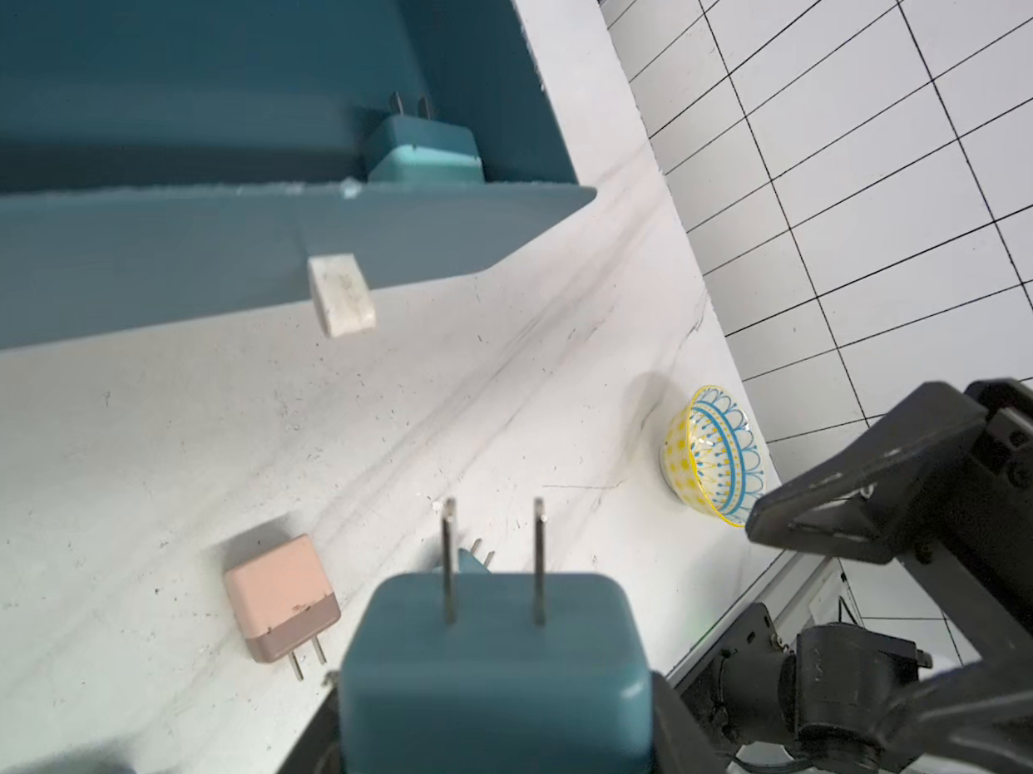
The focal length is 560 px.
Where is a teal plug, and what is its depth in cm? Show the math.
Position in the image: (496, 709)
Endpoints: (338, 687), (650, 687)
Span in pixels = 650 - 338 = 312 px
Real span ≈ 3.9 cm
Distance from the camera = focal length · real span / span in pixels = 560 · 3.9 / 312 = 7.0 cm
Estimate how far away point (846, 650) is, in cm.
38.7
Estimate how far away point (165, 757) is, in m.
0.249
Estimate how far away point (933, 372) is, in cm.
58.7
